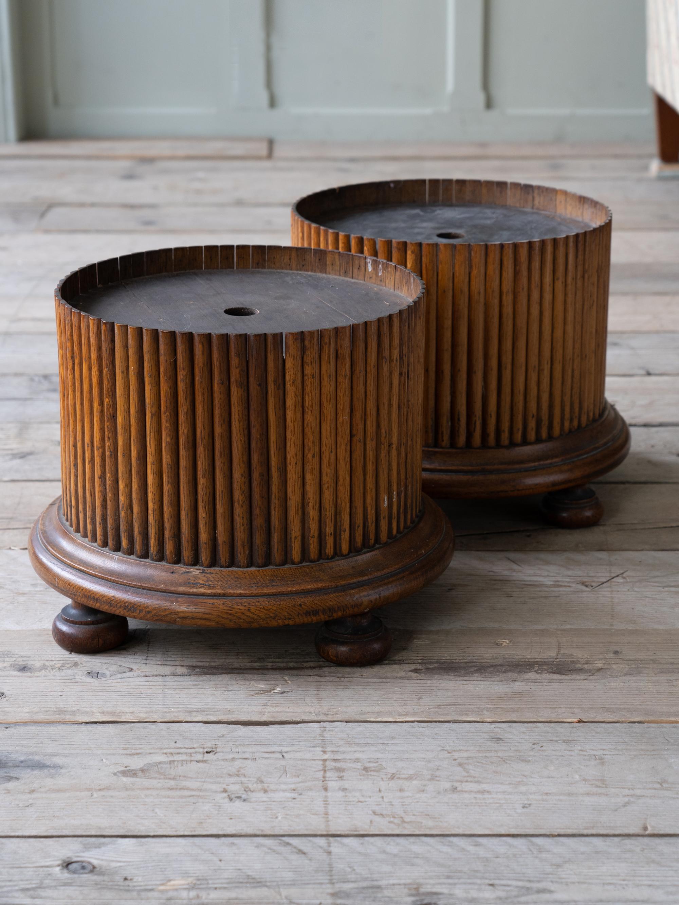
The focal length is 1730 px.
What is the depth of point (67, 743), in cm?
168.6
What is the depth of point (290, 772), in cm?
164.9
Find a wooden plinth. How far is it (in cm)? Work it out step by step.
Position in the image: (239, 442)
Edges: (54, 630), (416, 279)
Span in pixels = √((416 − 54)² + (630 − 279)²) = 504 px
Real span ≈ 51.1 cm
Depth = focal length × real span / span in pixels = 1730 × 51.1 / 504 = 175.4 cm
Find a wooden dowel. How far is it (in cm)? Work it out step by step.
Position in the image: (98, 432)
Edges: (95, 319), (102, 546)
Span in pixels = √((102 − 95)² + (546 − 319)²) = 227 px
Real span ≈ 23.0 cm
Depth = focal length × real span / span in pixels = 1730 × 23.0 / 227 = 175.3 cm
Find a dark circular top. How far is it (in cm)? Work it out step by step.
Position in the image: (240, 301)
Edges: (75, 301), (409, 301)
Span in pixels = 409 − 75 = 334 px
Real span ≈ 36.2 cm
Depth = focal length × real span / span in pixels = 1730 × 36.2 / 334 = 187.5 cm
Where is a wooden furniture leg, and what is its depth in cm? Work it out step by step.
Position in the image: (353, 640)
Edges: (315, 642), (390, 638)
Span in pixels = √((390 − 315)² + (642 − 638)²) = 75 px
Real span ≈ 7.8 cm
Depth = focal length × real span / span in pixels = 1730 × 7.8 / 75 = 179.9 cm
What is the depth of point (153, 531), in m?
1.75
